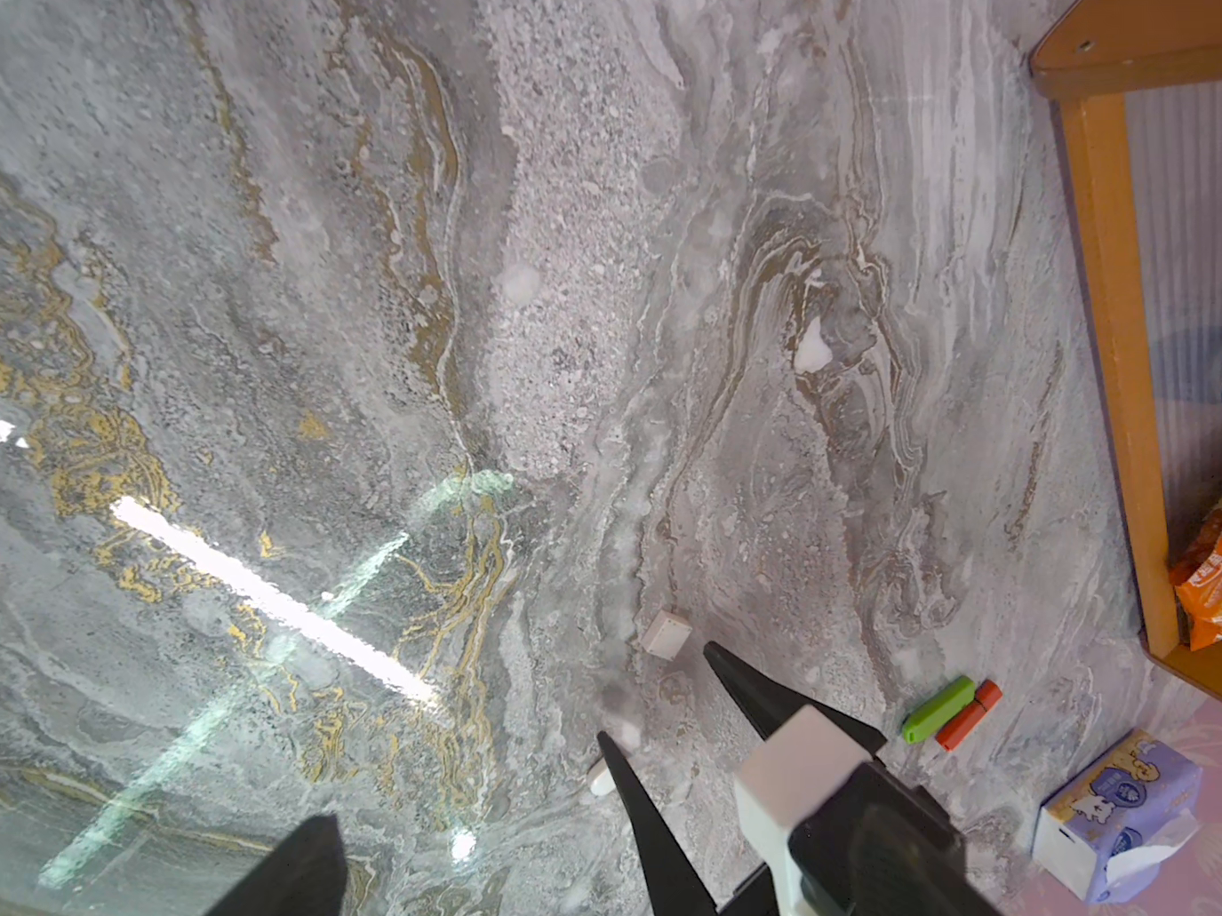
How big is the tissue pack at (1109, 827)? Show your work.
Physical size ~ 15.8 cm
Edge pixels: (1062, 882), (1177, 752)
Size in pixels = sqrt((1177 - 1062)**2 + (882 - 752)**2) = 174 px
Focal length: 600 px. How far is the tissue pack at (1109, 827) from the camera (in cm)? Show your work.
Distance = focal length * physical size / size in pixels = 600 * 15.8 / 174 = 54.5 cm
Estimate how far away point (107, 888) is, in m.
0.210
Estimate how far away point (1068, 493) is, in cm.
36.8
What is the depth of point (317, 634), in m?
0.205
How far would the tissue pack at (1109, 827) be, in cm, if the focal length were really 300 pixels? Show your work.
Distance = focal length * physical size / size in pixels = 300 * 15.8 / 174 = 27.2 cm
